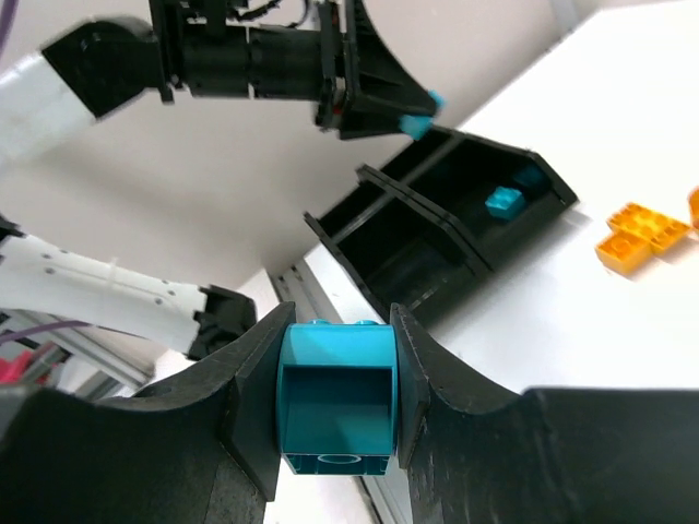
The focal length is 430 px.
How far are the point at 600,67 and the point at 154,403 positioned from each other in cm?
77.3

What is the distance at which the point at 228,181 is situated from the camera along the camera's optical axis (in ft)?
2.376

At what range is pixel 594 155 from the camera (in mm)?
520

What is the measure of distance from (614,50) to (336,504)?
73.8 centimetres

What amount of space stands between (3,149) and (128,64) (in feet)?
0.407

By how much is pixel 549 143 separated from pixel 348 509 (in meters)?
0.513

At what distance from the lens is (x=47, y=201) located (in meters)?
0.644

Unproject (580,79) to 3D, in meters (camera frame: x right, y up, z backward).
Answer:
(0.343, 0.278, -0.657)

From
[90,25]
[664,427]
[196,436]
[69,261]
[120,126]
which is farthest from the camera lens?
[120,126]

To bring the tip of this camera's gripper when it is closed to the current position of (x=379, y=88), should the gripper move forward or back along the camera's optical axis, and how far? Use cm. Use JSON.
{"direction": "forward", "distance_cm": 21.2}

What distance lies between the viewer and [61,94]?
31.4cm

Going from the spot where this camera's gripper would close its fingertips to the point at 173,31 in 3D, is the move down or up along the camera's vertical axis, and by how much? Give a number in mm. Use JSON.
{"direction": "up", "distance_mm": 187}

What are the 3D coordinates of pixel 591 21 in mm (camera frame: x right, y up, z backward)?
(420, 430, -766)

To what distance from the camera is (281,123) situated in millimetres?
716

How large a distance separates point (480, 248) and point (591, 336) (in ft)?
0.443

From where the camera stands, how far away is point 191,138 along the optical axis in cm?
67.8

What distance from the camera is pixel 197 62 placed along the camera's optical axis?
1.072 feet

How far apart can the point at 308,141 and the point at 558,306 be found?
0.503 m

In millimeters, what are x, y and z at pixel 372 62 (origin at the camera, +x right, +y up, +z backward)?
(12, 166, -361)

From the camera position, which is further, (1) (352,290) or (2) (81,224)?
(2) (81,224)

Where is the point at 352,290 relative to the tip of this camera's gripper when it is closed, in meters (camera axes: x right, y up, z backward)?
(-0.004, -0.027, -0.469)

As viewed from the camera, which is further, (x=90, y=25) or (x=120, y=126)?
(x=120, y=126)

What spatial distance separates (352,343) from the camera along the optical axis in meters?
0.116

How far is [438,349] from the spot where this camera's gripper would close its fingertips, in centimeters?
5.5

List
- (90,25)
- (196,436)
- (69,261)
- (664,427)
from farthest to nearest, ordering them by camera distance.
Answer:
(69,261), (90,25), (196,436), (664,427)

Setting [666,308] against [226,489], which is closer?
[226,489]

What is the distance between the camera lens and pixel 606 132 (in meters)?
0.537
